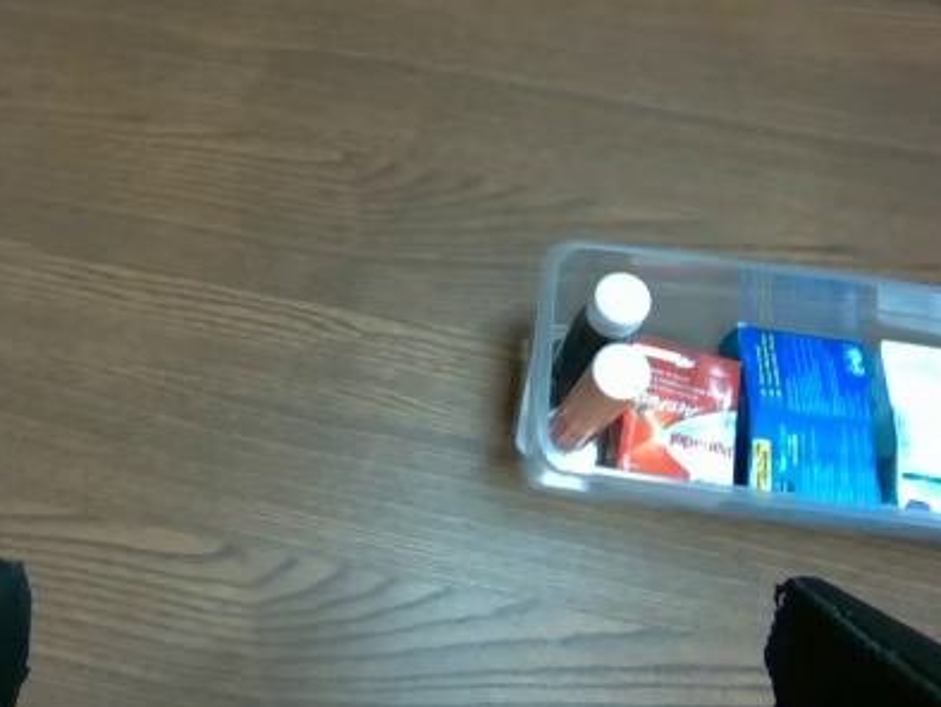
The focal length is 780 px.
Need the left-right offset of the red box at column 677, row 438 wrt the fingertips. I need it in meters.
Right: 0.166 m.
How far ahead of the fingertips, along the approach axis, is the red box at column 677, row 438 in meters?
0.316 m.
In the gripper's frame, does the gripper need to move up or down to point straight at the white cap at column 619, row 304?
Down.
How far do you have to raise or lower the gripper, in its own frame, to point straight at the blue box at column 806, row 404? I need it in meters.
Down: 0.173 m.
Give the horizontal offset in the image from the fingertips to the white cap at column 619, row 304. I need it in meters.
Right: 0.114 m.
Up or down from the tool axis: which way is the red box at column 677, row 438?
Down.
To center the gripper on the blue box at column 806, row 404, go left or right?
Right.
